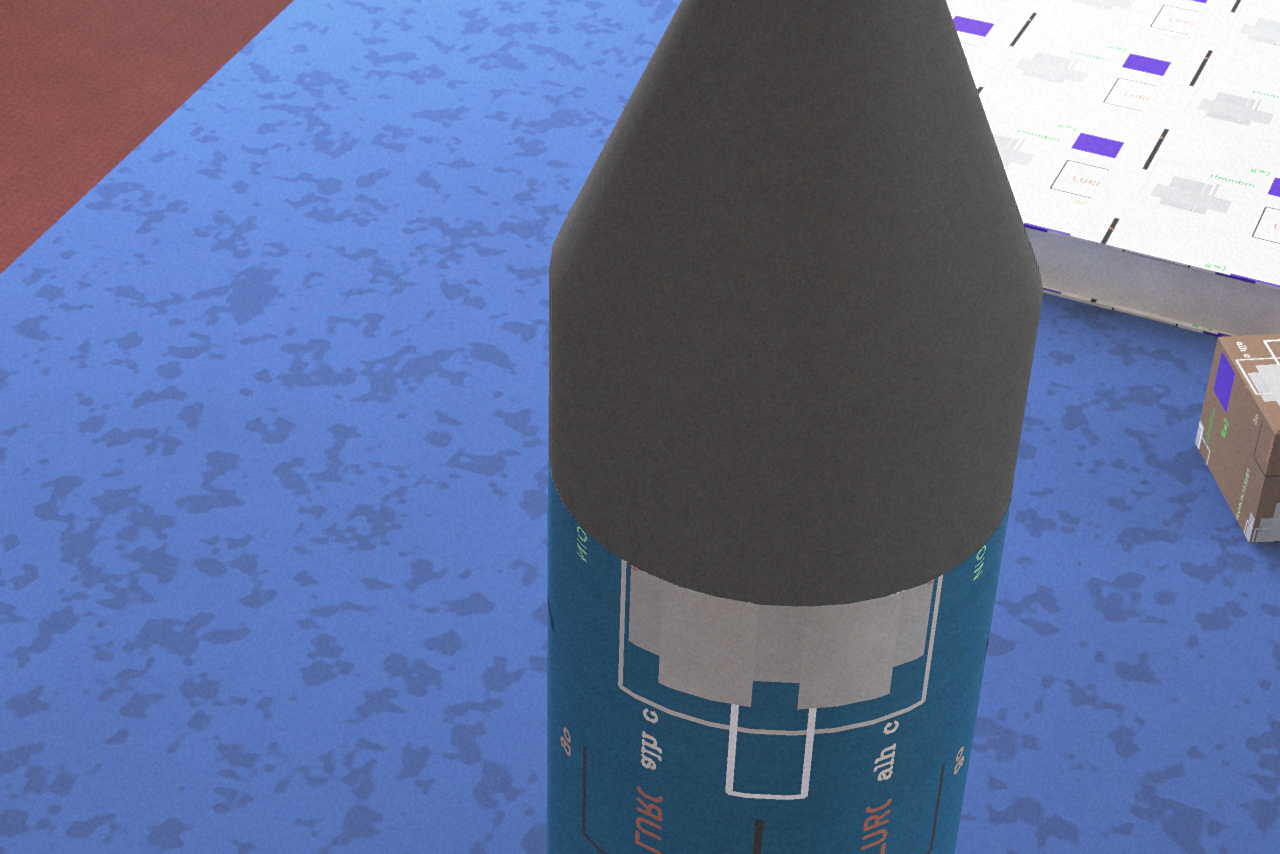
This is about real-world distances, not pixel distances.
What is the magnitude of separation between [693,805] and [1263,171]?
1.360 feet

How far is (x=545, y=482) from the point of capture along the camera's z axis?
0.60 metres

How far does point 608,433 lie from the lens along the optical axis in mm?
333

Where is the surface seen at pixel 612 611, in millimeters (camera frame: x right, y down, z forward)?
(-4, 29, 352)

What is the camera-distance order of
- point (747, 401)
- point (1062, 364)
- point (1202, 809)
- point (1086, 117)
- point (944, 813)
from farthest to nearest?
point (1086, 117) > point (1062, 364) > point (1202, 809) > point (944, 813) > point (747, 401)

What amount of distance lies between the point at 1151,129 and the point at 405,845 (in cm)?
36.9

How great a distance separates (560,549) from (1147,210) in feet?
1.23

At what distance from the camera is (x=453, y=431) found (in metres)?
0.62

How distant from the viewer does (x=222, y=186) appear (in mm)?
724

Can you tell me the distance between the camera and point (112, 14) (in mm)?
2252

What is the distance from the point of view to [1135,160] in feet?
2.33

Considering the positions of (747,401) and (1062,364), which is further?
(1062,364)

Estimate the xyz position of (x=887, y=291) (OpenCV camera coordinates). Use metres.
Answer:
(0.035, -0.019, 0.312)

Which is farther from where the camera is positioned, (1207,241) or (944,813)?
(1207,241)

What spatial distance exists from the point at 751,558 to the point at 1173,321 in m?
0.37

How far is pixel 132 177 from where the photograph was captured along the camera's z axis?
0.73 m

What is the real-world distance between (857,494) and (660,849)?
83mm

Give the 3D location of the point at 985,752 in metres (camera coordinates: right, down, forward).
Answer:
(0.081, 0.076, 0.524)

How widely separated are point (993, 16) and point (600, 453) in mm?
494

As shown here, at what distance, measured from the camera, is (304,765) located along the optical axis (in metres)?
0.52

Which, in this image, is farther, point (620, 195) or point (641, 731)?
point (641, 731)

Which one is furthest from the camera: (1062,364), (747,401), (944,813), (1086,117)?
(1086,117)

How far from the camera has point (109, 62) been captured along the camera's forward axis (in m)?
2.17
